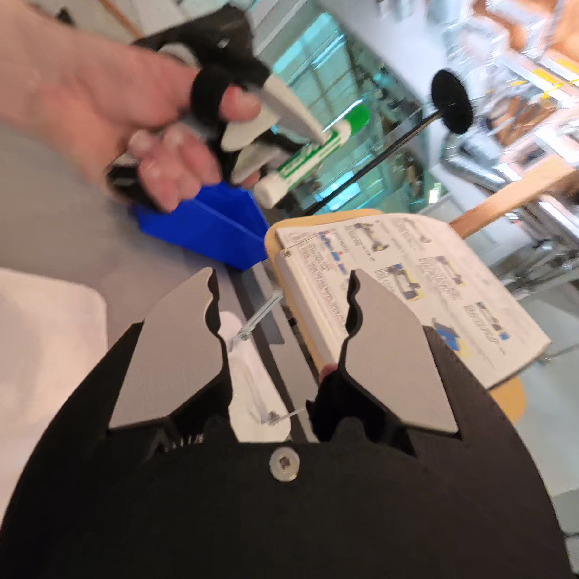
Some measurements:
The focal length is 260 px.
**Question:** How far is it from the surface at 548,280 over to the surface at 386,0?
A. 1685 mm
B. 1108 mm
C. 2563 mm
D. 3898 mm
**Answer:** D

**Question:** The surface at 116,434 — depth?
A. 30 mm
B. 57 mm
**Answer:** B

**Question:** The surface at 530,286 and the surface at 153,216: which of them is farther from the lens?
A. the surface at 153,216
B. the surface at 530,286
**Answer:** B

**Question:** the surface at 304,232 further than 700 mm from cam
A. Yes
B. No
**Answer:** B

